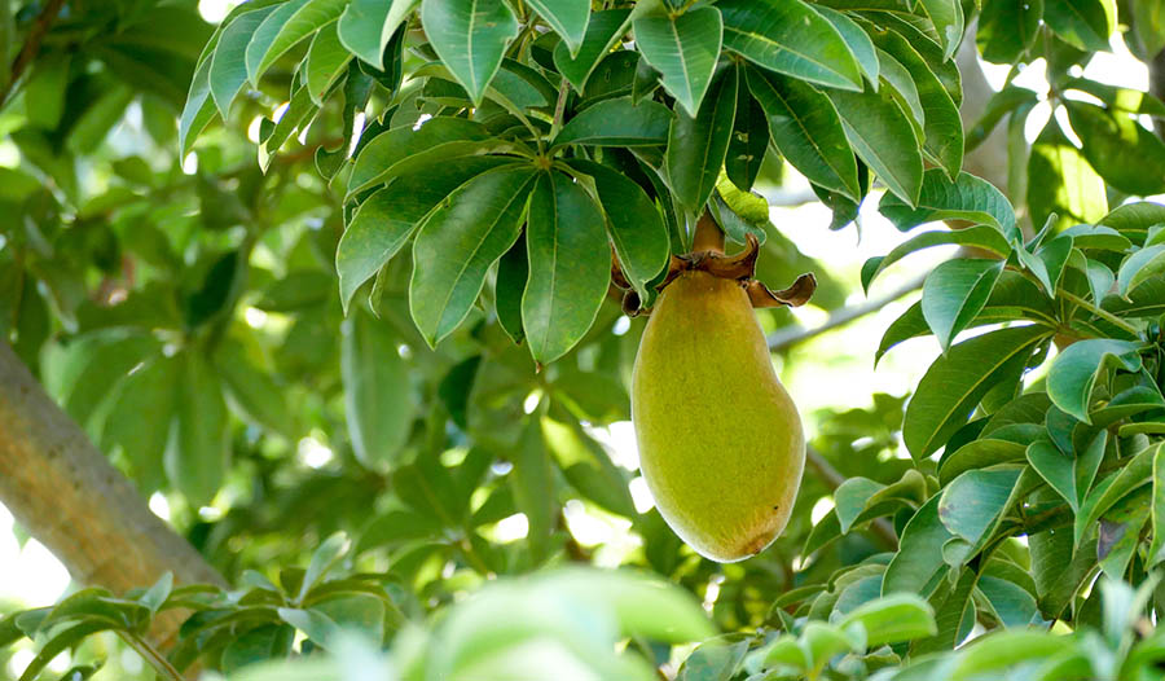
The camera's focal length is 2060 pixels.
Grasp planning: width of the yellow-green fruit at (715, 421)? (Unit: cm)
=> 9.7
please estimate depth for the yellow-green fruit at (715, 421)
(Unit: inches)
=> 48.5
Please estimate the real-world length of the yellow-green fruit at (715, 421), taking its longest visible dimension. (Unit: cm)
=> 17.5
